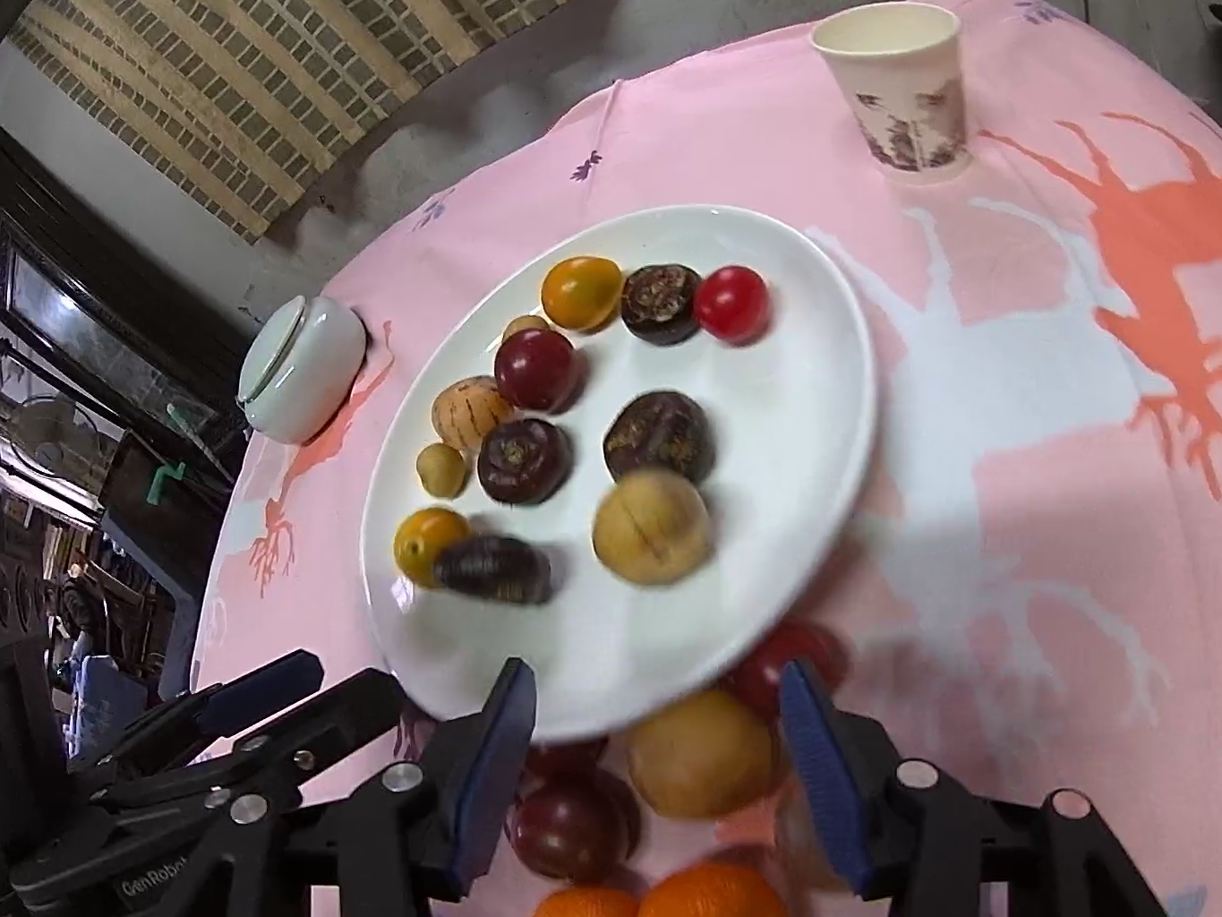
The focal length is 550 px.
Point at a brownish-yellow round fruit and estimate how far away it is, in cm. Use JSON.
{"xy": [650, 525], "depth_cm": 17.4}
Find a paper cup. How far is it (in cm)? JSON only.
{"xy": [918, 124], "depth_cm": 17.8}
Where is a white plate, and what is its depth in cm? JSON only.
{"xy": [790, 404], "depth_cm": 20.2}
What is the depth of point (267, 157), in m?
0.622
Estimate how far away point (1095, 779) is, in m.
0.113
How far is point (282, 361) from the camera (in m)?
0.360
